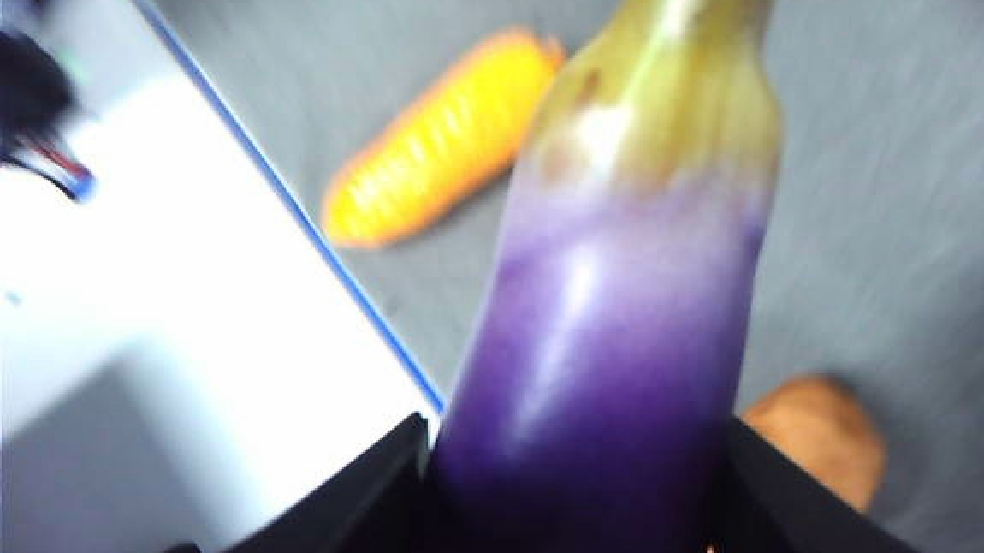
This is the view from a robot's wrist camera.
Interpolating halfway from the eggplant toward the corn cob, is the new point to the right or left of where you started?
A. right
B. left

B. left

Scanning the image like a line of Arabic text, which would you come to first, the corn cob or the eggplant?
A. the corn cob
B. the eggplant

B. the eggplant

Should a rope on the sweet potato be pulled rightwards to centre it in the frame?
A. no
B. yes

A. no

